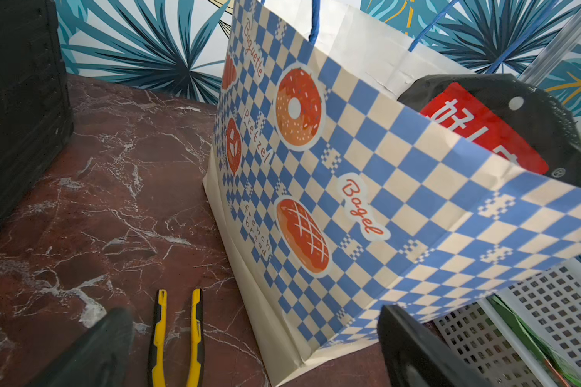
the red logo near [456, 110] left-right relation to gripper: Right
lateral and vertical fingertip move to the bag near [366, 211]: 0.057 meters to the right; 0.011 meters up
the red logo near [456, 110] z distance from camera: 0.215 meters
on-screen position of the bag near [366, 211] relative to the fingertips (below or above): Above
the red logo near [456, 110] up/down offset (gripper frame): 0.032 meters up
